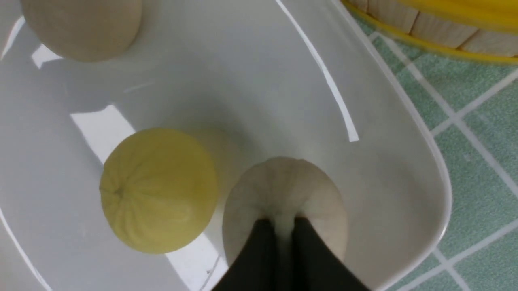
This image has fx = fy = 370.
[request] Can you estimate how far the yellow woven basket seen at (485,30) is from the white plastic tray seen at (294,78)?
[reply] 0.07 meters.
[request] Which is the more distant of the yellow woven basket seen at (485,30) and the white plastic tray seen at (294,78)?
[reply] The white plastic tray.
